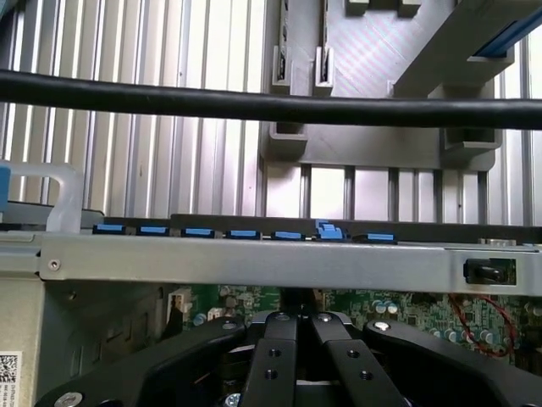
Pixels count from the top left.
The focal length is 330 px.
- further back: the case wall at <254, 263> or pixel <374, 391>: The case wall at <254, 263>.
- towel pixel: Can't see any towel.
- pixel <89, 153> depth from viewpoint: 303mm.
